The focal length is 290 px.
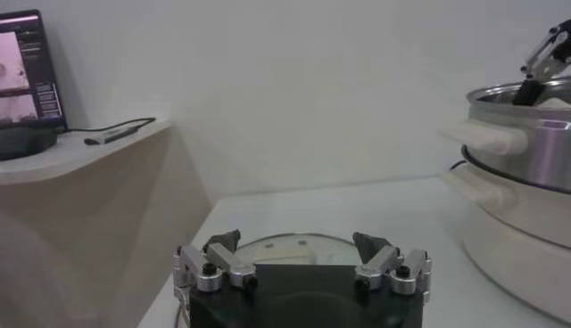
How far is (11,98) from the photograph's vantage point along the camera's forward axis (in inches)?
25.21

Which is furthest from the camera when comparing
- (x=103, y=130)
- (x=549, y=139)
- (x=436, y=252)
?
(x=103, y=130)

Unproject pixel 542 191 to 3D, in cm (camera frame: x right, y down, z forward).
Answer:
(23.2, 2.4, 26.4)

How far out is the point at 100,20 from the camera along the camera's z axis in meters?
0.610

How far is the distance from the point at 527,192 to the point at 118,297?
3.260ft

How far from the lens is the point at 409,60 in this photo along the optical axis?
1.973 ft

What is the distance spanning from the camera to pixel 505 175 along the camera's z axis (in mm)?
295

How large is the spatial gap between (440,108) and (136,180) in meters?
0.728

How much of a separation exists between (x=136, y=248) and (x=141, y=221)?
0.087 meters

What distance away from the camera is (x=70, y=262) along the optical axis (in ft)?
2.700

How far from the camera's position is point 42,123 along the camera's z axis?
64.6 centimetres

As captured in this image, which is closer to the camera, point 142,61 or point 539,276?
point 539,276

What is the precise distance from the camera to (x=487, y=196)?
0.299m

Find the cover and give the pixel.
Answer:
(285, 252)

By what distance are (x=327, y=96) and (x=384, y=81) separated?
0.121 m

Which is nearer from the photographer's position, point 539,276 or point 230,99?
point 539,276

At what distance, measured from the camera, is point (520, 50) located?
0.580m

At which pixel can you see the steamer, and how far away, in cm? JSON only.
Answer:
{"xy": [527, 134], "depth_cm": 26.6}

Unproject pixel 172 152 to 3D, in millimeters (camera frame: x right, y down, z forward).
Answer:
(-273, -29, 699)
